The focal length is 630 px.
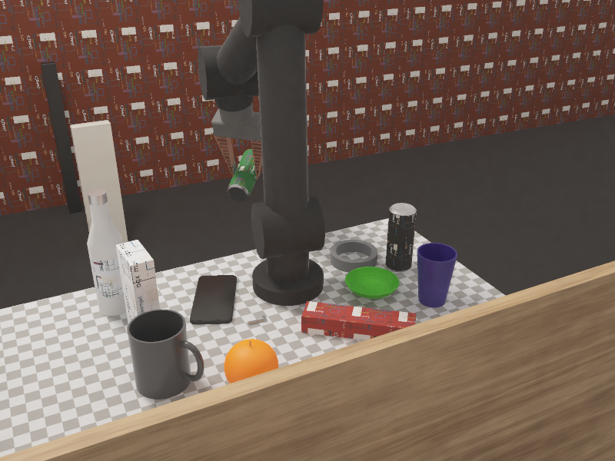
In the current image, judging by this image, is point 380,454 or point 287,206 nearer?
point 380,454

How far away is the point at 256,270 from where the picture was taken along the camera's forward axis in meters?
1.223

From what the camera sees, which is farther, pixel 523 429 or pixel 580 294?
pixel 523 429

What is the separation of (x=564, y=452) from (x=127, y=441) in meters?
0.657

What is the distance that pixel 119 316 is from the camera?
114.4 centimetres

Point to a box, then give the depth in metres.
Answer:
(352, 320), 1.074 metres

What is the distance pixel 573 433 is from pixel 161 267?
2.261 m

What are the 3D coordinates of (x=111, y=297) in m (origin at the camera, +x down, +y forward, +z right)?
(0.120, 1.130, -0.350)

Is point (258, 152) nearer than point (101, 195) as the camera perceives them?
No

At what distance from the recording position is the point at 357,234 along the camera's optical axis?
4.684 feet

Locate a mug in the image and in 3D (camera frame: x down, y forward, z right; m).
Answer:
(161, 358), at (0.187, 0.921, -0.212)

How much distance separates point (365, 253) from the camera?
1346 millimetres

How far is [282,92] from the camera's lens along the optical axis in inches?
40.66

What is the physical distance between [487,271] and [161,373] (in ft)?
7.221

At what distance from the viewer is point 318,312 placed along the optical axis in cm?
109.6

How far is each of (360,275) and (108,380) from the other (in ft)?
1.679

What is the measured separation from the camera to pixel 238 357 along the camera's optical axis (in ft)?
3.062

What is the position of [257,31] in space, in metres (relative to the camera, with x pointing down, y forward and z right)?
(-0.312, 0.989, -0.078)

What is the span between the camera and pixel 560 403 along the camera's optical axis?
0.848 m
